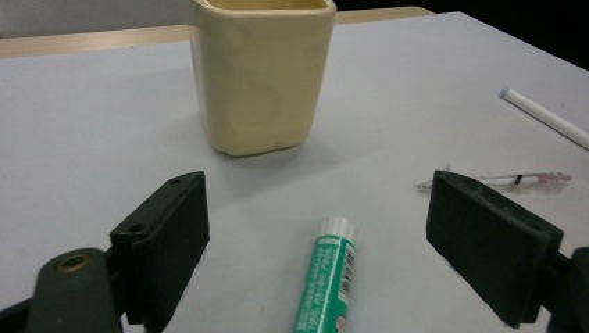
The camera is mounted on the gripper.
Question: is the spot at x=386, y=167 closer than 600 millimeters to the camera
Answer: Yes.

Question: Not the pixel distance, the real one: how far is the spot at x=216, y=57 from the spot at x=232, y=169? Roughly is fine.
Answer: About 88 millimeters, straight-line.

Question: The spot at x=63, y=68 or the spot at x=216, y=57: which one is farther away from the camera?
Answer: Farther: the spot at x=63, y=68

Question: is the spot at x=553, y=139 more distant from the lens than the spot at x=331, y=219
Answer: Yes.

